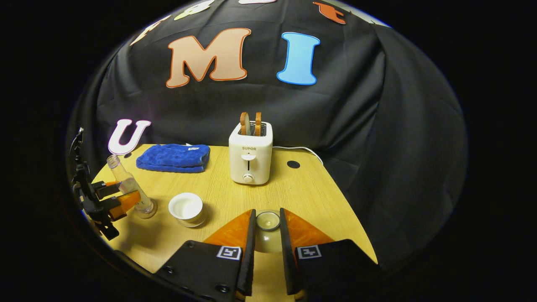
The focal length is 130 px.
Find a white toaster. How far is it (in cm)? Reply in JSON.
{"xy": [250, 147], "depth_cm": 35.0}
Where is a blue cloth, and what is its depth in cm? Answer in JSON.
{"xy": [172, 157], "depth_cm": 45.9}
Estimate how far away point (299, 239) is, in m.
0.083
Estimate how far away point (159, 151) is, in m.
0.467
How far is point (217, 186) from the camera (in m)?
0.404
